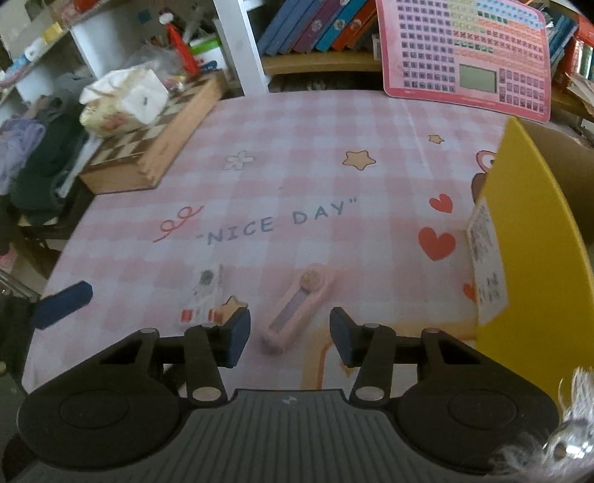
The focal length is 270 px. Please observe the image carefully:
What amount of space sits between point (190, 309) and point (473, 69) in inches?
19.37

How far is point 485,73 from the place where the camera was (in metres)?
0.28

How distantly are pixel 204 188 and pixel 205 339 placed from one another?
0.831 ft

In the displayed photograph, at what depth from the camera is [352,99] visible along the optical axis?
368mm

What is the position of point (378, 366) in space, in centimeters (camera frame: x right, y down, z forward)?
(2.5, 3.3, 6.8)

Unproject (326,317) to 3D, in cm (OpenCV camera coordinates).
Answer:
(2.9, 5.1, 19.7)

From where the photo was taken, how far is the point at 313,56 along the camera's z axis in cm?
40.9

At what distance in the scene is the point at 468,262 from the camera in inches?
7.71

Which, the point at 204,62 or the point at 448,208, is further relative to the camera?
the point at 204,62

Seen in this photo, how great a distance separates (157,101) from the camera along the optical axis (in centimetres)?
35.3

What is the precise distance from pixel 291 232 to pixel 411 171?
0.14 m

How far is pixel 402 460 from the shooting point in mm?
36

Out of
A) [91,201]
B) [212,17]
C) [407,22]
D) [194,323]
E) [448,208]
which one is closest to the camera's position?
[194,323]

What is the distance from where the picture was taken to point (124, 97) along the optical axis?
0.964 feet

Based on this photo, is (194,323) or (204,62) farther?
(204,62)

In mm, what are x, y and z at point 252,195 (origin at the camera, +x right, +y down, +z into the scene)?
(-35, -53, 284)

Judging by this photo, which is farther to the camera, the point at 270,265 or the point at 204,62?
the point at 204,62

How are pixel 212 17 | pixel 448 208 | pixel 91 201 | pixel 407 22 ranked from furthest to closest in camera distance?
pixel 212 17, pixel 91 201, pixel 407 22, pixel 448 208

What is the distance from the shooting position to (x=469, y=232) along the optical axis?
200 millimetres

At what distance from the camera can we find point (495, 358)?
0.13 metres

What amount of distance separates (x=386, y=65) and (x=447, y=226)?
0.903ft

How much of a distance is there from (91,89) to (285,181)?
360mm

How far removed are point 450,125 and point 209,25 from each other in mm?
529
